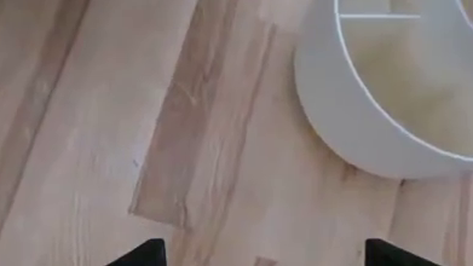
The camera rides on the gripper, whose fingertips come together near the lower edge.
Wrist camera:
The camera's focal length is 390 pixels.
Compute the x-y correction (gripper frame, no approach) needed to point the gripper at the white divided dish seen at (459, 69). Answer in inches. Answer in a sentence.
The alignment correction needed for the white divided dish seen at (459, 69) in the tool frame is 3.9 inches to the right and 1.8 inches up.
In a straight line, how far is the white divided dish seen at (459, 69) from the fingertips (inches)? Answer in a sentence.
From the end effector fingertips to the white divided dish seen at (459, 69) it is 5.9 inches.
